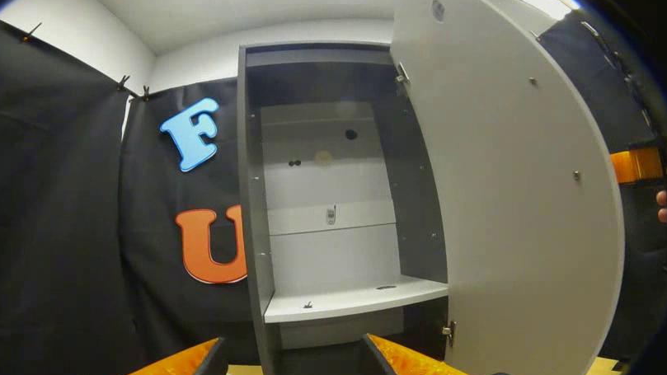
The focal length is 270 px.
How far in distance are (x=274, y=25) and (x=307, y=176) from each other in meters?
1.765

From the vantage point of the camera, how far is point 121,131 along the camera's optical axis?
0.799m

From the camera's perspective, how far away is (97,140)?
26.38 inches

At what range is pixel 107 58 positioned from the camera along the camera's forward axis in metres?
1.039

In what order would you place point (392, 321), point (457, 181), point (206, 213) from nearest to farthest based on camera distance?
point (457, 181)
point (392, 321)
point (206, 213)

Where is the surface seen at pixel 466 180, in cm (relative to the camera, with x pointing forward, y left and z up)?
(39.6, -21.8, 2.0)

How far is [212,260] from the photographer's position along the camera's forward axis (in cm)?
74.4

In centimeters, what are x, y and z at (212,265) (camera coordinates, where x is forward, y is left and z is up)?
(73.8, 38.2, -27.7)

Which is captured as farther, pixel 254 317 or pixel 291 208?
pixel 291 208

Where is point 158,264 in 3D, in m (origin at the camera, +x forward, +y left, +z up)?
(0.707, 0.582, -0.281)

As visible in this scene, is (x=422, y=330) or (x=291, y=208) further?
(x=291, y=208)

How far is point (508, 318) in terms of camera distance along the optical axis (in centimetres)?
27.2

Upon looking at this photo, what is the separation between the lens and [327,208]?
67.7cm

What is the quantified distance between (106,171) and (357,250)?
92.2 centimetres

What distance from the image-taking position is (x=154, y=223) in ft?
2.448

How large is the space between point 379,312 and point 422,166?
1.398ft

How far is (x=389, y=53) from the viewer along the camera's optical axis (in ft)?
1.764

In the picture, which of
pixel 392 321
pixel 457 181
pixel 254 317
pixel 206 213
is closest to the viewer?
pixel 254 317

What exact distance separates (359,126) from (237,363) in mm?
953

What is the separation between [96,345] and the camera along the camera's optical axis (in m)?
0.418

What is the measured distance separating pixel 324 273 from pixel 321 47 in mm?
616

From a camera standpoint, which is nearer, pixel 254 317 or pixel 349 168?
pixel 254 317

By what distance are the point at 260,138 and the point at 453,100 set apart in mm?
472
